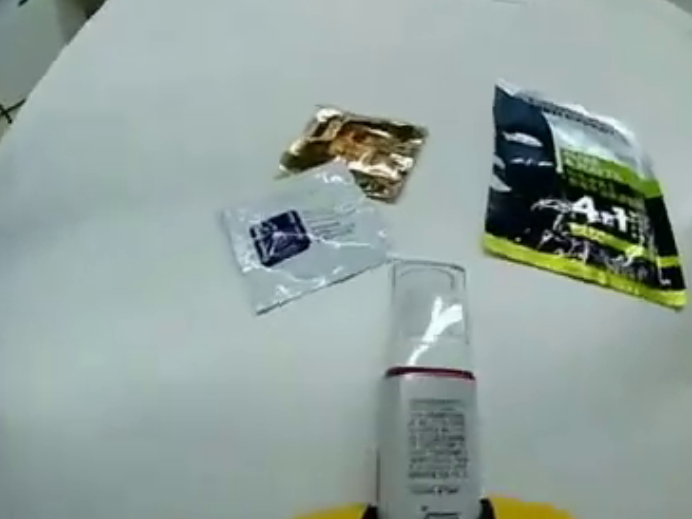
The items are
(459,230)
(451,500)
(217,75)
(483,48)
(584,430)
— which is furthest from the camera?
(483,48)

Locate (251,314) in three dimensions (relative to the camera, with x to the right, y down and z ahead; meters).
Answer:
(-0.038, 0.021, 0.157)

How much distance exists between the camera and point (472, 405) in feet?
0.350

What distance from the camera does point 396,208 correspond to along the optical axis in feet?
0.618

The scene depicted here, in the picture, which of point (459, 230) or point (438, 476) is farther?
point (459, 230)

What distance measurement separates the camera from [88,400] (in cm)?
13.6

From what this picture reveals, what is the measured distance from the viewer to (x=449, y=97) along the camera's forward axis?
0.807 ft

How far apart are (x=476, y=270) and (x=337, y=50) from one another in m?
0.217

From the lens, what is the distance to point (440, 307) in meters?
0.153

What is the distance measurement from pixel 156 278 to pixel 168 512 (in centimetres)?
9.9

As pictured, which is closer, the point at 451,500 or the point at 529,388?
the point at 451,500

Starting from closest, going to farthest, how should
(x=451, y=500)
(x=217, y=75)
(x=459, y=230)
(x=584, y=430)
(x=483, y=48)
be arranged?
(x=451, y=500) → (x=584, y=430) → (x=459, y=230) → (x=217, y=75) → (x=483, y=48)

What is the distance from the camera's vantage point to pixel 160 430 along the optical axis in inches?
5.11

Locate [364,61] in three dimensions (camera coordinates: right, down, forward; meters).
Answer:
(0.008, -0.147, 0.273)

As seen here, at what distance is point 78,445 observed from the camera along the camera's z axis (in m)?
0.124

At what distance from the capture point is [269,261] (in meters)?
0.171

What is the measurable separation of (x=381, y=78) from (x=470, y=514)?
0.258 metres

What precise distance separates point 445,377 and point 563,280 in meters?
0.092

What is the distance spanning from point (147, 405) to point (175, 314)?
0.130 ft

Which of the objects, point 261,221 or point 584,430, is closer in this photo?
point 584,430

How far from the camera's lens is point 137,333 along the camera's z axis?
15.3 centimetres

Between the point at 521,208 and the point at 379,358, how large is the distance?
0.108 m

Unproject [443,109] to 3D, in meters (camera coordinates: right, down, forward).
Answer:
(0.058, -0.097, 0.238)
